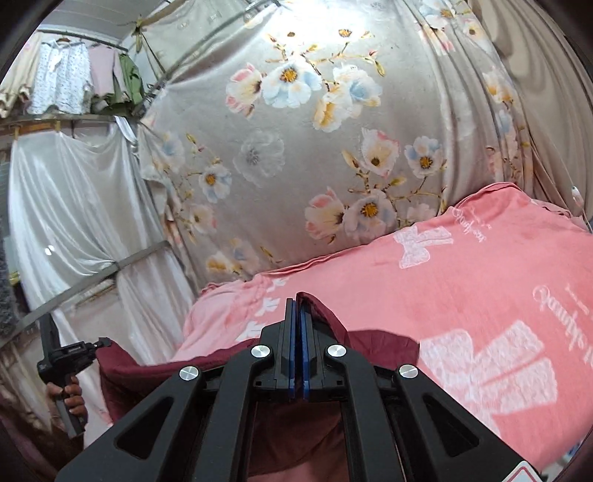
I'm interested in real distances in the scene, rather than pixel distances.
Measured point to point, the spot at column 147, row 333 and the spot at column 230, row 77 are 107.3cm apart.
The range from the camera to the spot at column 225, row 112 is 75.4cm.
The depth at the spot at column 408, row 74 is 60.9cm.
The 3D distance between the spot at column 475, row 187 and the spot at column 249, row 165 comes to 91.6cm.
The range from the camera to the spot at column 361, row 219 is 87.9cm.
